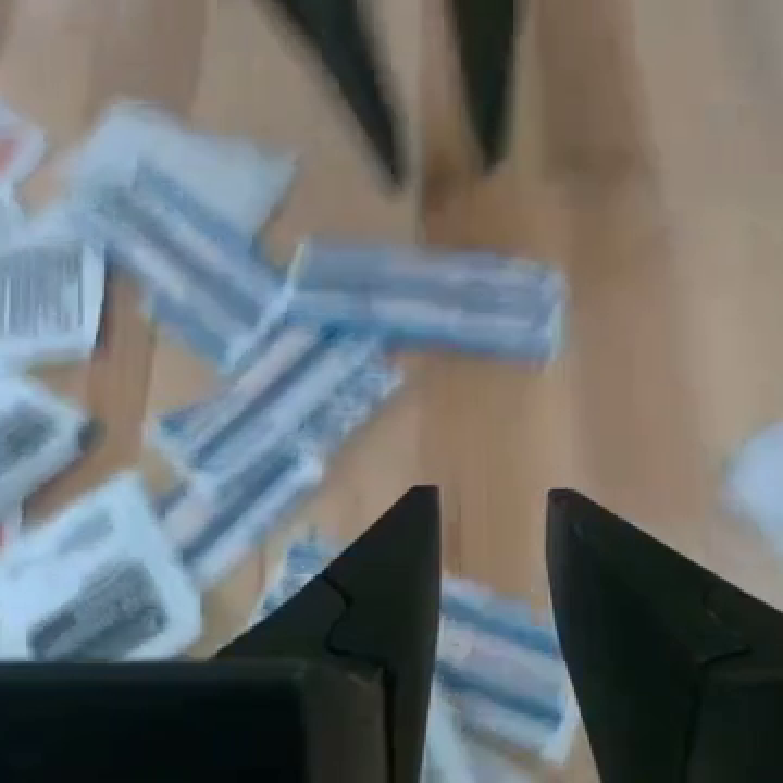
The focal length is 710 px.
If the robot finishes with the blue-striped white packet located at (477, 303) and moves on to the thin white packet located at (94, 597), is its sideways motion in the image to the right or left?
left
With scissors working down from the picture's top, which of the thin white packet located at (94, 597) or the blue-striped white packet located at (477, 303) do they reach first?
the blue-striped white packet
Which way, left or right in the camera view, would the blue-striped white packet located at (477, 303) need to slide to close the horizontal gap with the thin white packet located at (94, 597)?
left
